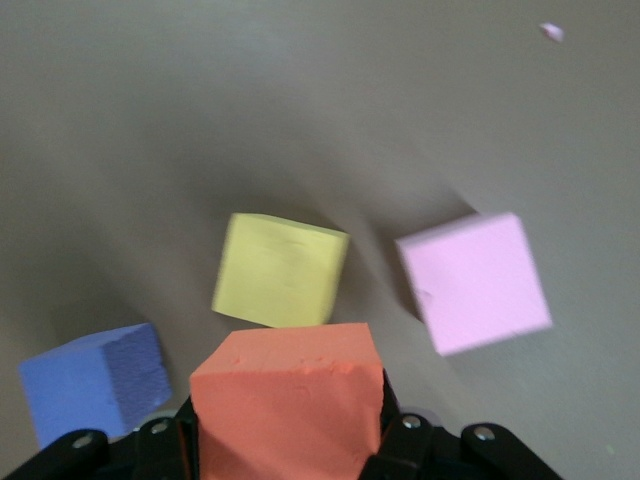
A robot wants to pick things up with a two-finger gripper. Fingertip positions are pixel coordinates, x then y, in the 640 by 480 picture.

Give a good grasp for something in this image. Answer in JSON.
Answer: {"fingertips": [[392, 300], [543, 275]]}

